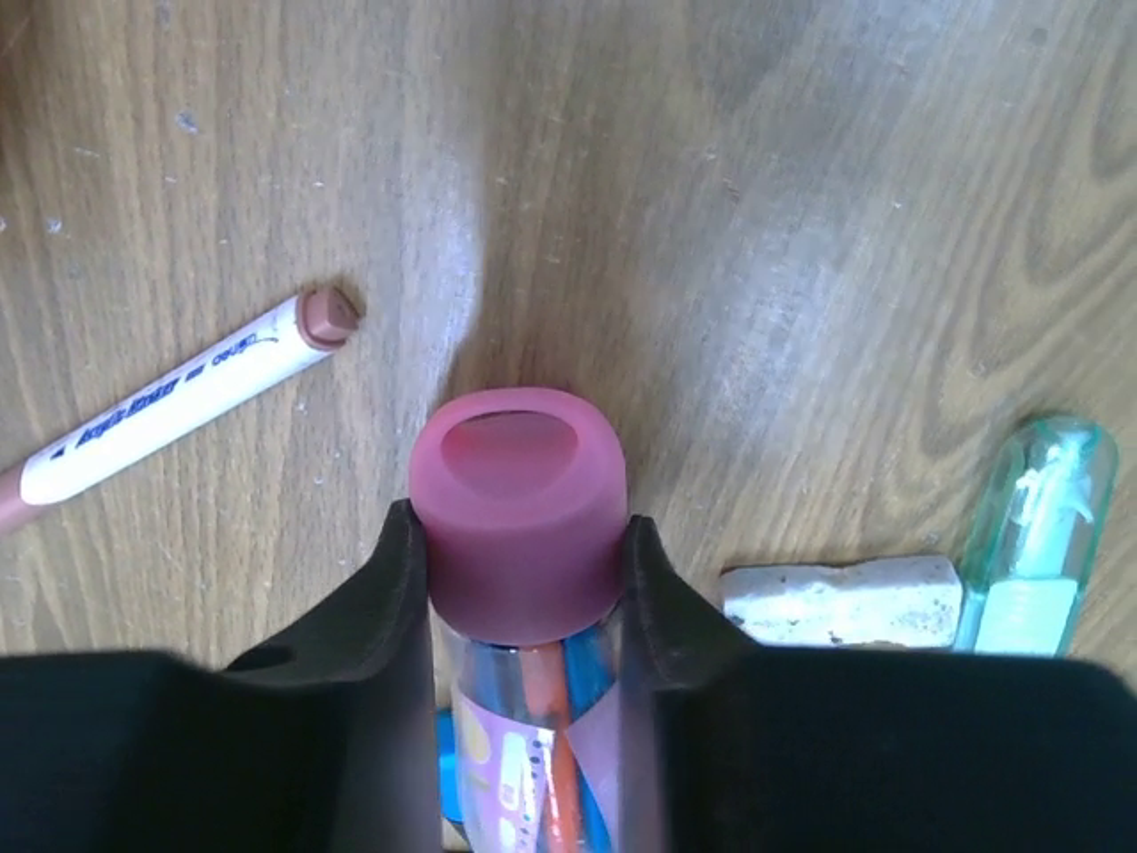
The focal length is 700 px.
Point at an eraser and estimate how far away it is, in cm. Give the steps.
Position in the image: (844, 601)
Opposite edges: (720, 601), (960, 601)
Span in the image = 960 - 720 = 240 px
Physical span: about 5.5 cm
Distance from the camera = focal length * physical span / span in the image = 700 * 5.5 / 240 = 16.0 cm
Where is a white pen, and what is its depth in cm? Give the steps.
Position in the image: (178, 400)
Opposite edges: (154, 380), (185, 432)
Span in the image = sqrt((185 - 154)^2 + (432 - 380)^2) = 61 px
Physical span: about 1.3 cm
Distance from the camera = focal length * physical span / span in the image = 700 * 1.3 / 61 = 14.9 cm
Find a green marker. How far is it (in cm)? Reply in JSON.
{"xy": [1040, 534], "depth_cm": 14.8}
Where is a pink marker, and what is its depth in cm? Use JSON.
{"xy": [517, 498], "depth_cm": 11.9}
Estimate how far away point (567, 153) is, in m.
0.125
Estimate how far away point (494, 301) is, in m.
0.140
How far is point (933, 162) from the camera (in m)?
0.122
